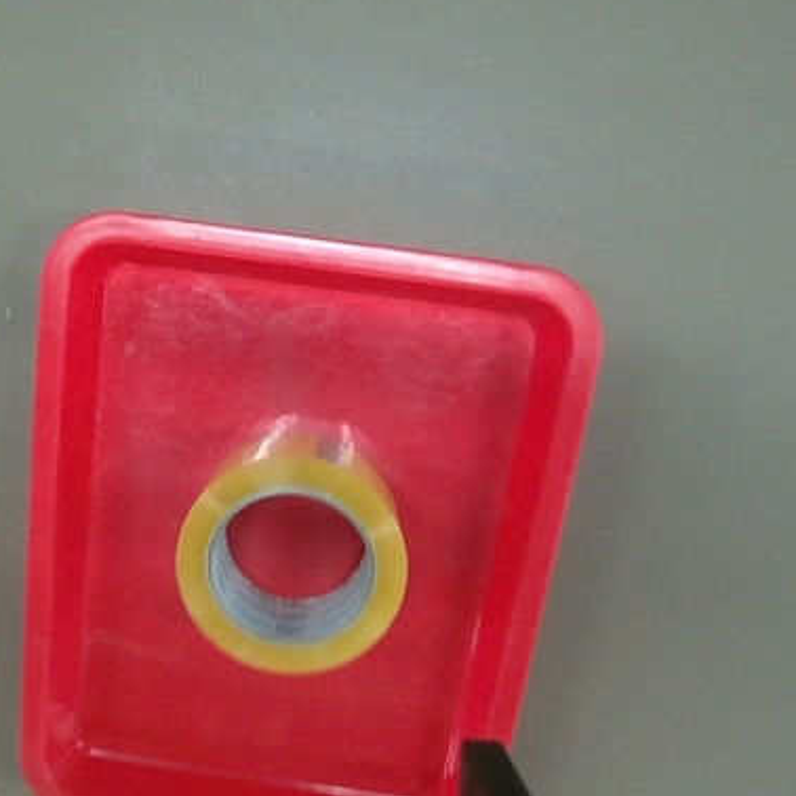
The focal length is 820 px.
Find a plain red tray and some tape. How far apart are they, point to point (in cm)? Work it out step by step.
Plain red tray: at (188, 333), depth ≈ 41.9 cm
Tape: at (272, 632), depth ≈ 41.4 cm
Difference in the image plane ≈ 15.8 cm
Depth difference = 41.9 - 41.4 = 0.5 cm
Total distance = √(difference in the image plane² + depth difference²) = √(15.8² + 0.5²) = 15.8 cm
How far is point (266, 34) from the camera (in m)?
0.381
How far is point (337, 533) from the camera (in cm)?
44.1
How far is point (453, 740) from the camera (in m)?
0.464
